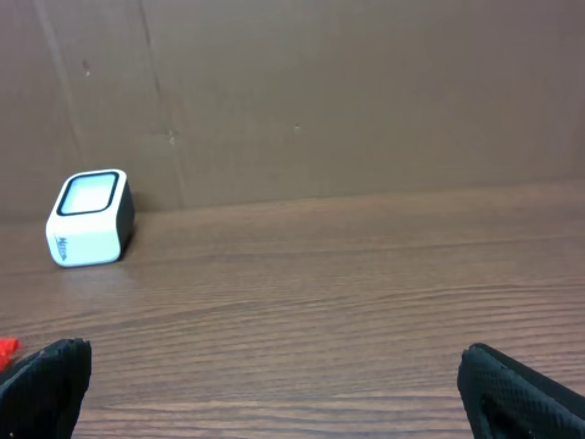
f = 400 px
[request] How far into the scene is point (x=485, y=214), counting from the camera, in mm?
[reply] Close to 552 millimeters.
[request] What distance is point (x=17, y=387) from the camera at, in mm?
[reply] I'd estimate 69 millimeters.
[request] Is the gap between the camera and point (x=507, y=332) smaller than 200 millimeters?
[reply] Nope
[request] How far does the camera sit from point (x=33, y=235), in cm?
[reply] About 59.5 centimeters from the camera.
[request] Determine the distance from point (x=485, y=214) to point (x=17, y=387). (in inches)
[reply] ~22.7 inches
